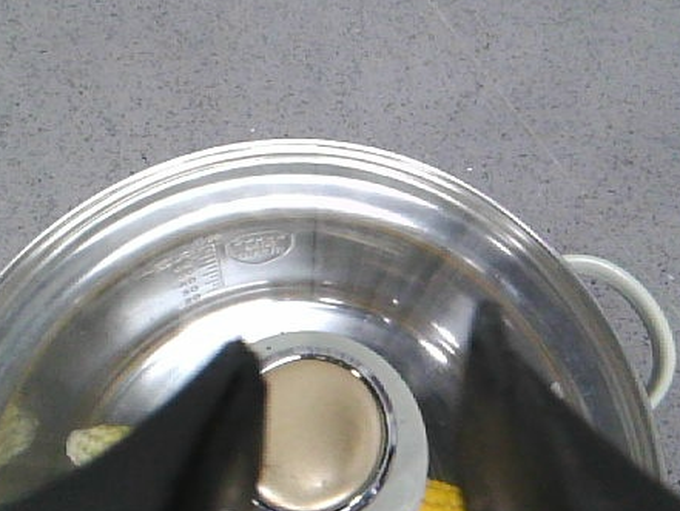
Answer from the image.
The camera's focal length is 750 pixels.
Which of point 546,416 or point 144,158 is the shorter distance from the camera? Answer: Point 546,416
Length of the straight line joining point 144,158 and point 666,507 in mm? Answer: Approx. 413 mm
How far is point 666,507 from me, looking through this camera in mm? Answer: Approx. 76 mm
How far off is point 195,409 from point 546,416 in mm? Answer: Approx. 44 mm
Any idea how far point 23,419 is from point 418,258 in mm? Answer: Approx. 155 mm
